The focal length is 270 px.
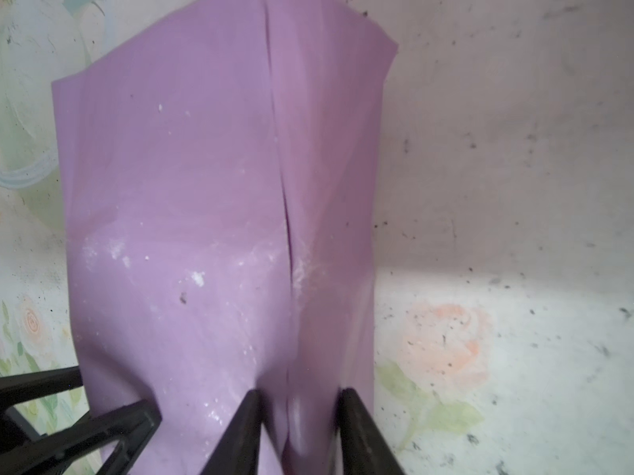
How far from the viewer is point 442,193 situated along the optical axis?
13.0 cm

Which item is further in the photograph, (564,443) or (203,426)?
(564,443)

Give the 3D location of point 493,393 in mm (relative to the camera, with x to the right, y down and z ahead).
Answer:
(85, 72, 132)

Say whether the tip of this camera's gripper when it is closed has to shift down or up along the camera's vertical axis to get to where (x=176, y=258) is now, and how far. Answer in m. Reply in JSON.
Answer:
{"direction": "up", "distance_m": 0.048}

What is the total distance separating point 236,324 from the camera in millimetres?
85

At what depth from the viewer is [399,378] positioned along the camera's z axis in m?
0.15

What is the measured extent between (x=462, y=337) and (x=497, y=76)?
0.359ft

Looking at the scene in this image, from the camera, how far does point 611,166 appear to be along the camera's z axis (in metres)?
0.11

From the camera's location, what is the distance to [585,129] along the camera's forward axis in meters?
0.11

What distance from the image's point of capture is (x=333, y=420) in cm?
7.9

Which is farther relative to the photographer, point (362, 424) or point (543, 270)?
point (543, 270)

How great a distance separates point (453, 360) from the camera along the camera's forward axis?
0.14m

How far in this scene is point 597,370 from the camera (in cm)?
11.7

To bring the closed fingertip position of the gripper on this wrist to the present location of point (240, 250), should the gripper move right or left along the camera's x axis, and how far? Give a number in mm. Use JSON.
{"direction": "left", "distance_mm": 17}

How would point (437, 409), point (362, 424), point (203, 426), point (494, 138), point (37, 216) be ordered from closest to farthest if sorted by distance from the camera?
point (362, 424) → point (203, 426) → point (494, 138) → point (437, 409) → point (37, 216)

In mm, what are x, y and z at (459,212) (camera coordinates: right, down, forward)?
(65, -10, 128)

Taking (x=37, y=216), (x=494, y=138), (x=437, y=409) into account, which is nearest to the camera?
(x=494, y=138)

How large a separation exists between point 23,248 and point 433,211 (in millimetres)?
442

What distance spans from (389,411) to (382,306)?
0.06m

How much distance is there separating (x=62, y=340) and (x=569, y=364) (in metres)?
0.45

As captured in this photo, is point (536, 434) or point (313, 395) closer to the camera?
point (313, 395)

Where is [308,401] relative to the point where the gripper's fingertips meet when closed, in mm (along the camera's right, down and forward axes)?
(4, -11, -16)

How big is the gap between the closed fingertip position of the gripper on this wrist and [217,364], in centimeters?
3.1

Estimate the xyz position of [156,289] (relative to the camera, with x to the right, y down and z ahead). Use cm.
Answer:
(-6.2, 1.9, 9.8)

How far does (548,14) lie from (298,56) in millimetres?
103

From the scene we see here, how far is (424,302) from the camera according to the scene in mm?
138
